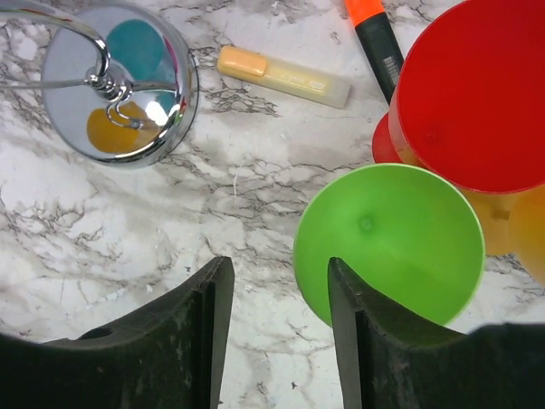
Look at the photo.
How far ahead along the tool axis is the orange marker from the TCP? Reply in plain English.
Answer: The orange marker is 0.220 meters ahead.
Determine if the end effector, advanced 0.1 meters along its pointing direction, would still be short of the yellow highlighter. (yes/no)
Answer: Yes
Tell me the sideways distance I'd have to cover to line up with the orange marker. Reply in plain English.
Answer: Roughly 0.076 meters to the right for the orange marker.
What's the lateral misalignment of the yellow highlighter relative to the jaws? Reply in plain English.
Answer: Maybe 0.001 meters to the right.
